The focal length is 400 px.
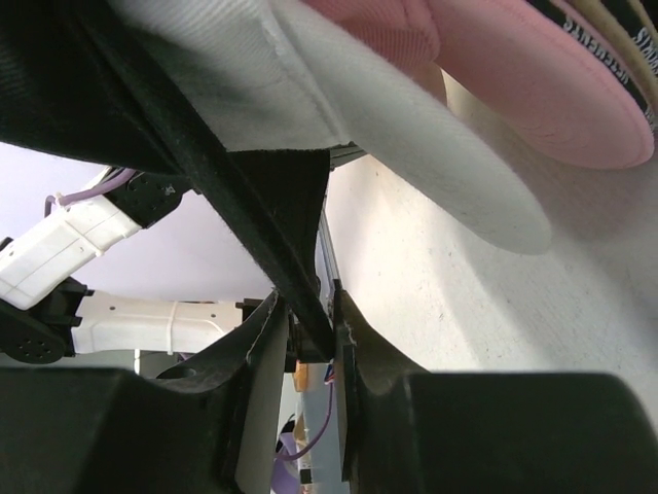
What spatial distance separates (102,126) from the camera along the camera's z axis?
0.236ft

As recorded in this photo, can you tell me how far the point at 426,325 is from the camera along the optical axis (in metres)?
0.304

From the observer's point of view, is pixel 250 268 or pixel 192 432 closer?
pixel 192 432

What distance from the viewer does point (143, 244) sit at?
801mm

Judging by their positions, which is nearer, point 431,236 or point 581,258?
point 581,258

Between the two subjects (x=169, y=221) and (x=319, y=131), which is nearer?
(x=319, y=131)

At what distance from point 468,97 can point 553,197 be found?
0.101 meters

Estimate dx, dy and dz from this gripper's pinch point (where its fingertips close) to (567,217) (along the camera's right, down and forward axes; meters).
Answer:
(0.105, -0.031, 0.017)

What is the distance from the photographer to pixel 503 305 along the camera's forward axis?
210 mm

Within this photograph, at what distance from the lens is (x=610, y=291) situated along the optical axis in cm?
14.6

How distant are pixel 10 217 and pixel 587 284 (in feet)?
2.913

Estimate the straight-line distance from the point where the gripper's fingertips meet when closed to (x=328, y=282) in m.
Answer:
0.535

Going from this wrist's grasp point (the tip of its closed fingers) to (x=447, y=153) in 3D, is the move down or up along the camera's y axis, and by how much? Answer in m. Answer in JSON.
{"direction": "up", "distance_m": 0.039}

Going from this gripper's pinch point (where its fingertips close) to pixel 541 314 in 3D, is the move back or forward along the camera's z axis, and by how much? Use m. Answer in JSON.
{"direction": "forward", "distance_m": 0.032}

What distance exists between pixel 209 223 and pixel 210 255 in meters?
0.080

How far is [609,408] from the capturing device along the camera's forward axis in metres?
0.032

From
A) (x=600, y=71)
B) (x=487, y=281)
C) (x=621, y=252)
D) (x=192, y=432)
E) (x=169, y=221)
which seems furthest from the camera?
(x=169, y=221)

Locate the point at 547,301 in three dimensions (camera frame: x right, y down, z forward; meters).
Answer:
(0.097, 0.021, 0.178)

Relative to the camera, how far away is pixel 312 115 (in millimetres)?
84

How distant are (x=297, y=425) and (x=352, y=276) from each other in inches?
32.46

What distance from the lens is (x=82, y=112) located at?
0.227 feet

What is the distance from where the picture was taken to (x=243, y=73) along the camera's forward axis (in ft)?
0.236

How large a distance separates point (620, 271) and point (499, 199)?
7.5 cm

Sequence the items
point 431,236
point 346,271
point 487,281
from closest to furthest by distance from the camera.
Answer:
point 487,281
point 431,236
point 346,271

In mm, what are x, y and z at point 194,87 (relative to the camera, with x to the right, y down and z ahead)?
(-25, -31, 75)

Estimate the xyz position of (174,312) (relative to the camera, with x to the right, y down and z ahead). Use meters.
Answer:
(-0.197, 0.075, 0.509)

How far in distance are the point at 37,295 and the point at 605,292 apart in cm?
49.5
